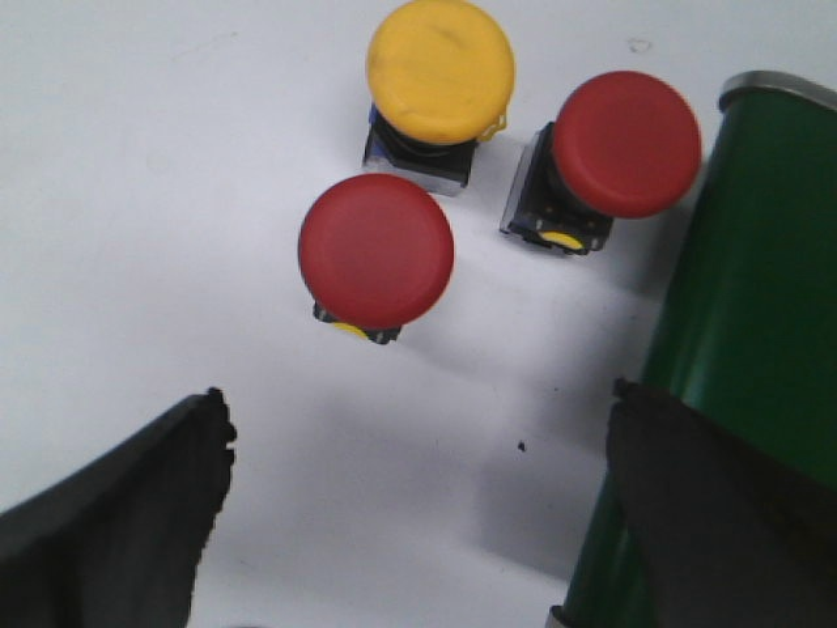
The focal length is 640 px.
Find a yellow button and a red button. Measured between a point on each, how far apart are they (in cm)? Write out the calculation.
Yellow button: at (440, 62), depth ≈ 16.2 cm
Red button: at (625, 138), depth ≈ 16.3 cm
Difference in the image plane ≈ 5.1 cm
Depth difference = 16.3 - 16.2 = 0.1 cm
Straight-line distance = sqrt(difference in the image plane^2 + depth difference^2) = sqrt(5.1^2 + 0.1^2) = 5.1 cm
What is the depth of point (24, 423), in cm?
21.5
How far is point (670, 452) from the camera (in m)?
0.095
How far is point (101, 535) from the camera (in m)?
0.073
